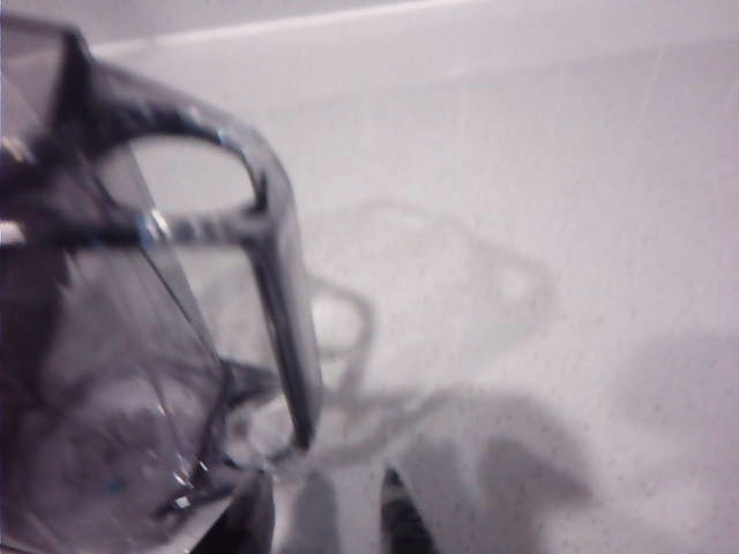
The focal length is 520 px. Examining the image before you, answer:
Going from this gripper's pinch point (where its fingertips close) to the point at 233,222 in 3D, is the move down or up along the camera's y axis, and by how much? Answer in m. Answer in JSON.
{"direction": "up", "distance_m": 0.044}

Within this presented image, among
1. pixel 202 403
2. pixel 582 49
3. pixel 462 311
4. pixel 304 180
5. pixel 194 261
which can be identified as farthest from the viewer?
pixel 582 49

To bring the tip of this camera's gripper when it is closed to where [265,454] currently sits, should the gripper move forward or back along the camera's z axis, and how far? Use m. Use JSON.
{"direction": "forward", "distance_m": 0.049}

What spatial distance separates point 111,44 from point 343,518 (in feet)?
1.083

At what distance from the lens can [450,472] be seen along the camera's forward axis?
13.7cm

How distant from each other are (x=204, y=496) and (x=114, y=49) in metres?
0.308

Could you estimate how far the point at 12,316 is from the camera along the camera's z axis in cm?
6.9

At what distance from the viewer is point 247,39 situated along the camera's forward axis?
1.080 feet

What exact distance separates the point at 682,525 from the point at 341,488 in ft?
0.271

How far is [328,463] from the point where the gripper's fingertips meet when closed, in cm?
4.8

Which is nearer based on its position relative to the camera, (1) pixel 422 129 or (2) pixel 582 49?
(1) pixel 422 129

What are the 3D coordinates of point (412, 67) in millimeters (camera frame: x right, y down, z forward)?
(20, -114, 289)

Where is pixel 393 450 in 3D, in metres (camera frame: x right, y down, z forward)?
(0.005, 0.048, 0.143)

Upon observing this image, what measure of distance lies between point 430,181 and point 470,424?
110 millimetres

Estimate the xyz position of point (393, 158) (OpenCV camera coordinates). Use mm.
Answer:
(8, -52, 234)

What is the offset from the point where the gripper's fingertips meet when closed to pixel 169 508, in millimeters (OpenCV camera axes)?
(-40, 18, 29)

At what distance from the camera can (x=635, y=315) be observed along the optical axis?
0.544ft

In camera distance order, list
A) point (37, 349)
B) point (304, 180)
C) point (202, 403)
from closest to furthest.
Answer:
point (37, 349), point (202, 403), point (304, 180)

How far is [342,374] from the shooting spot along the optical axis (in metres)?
0.160

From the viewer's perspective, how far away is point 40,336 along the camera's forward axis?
0.075 metres

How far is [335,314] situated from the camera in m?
0.176

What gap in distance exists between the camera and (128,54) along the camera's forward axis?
1.074 feet

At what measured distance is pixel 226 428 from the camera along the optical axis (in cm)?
14.7

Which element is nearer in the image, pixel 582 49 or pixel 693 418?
pixel 693 418

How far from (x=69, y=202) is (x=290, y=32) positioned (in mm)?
303

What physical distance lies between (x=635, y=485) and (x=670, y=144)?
15.4cm

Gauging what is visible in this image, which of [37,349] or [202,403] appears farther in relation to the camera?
[202,403]
